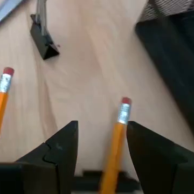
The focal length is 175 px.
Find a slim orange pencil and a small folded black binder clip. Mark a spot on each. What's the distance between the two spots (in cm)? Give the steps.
Slim orange pencil: pixel (114, 142), depth ~ 11.7 cm
Small folded black binder clip: pixel (44, 43), depth ~ 13.4 cm
Offset across the image ~ 8.8 cm
Depth offset = 13.4 - 11.7 = 1.7 cm
Distance = sqrt(offset across the image**2 + depth offset**2) = sqrt(8.8**2 + 1.7**2) = 9.0 cm
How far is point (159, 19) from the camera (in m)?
0.132
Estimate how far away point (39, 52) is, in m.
0.147
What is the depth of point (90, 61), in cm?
14.9
